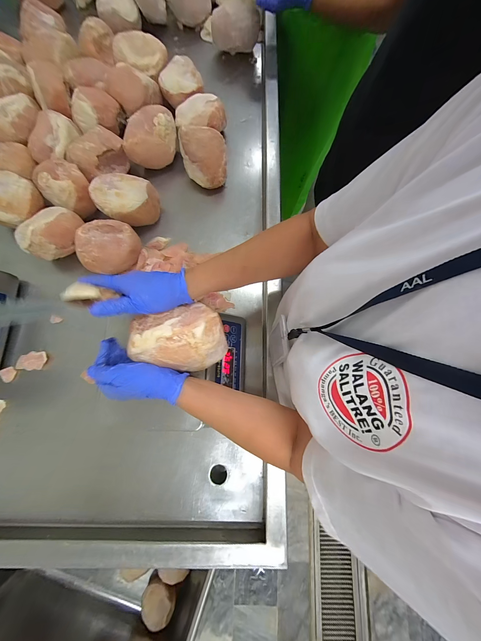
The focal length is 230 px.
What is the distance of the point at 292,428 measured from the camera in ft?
1.06

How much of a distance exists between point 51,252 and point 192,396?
1.611 feet

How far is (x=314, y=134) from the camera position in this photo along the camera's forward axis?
927mm

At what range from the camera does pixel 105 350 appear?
367 mm

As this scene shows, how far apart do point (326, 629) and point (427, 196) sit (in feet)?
5.97

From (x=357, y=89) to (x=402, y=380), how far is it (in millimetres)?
557

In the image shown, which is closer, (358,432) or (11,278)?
(358,432)

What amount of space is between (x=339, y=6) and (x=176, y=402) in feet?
3.46

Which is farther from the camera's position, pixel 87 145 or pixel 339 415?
pixel 87 145

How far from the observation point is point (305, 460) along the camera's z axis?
276 millimetres

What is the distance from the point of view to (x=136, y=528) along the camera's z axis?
446 millimetres

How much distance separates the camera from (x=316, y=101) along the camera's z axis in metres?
0.84

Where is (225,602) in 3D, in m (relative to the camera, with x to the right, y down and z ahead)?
(-0.069, 1.292, 1.074)

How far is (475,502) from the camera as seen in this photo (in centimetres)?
13.1

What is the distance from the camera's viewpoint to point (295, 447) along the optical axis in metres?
0.31

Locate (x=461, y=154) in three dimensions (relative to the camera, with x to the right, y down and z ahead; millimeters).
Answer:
(156, -117, 166)

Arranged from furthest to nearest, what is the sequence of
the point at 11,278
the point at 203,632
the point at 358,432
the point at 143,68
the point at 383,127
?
1. the point at 203,632
2. the point at 143,68
3. the point at 11,278
4. the point at 383,127
5. the point at 358,432

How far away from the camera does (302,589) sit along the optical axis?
43.83 inches

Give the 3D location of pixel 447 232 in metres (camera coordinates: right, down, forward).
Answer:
(0.143, -0.061, 0.161)

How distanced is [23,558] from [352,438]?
584 millimetres

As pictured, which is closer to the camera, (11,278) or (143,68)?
(11,278)

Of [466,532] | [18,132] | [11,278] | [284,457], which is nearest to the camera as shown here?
[466,532]

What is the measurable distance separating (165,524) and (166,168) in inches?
33.47
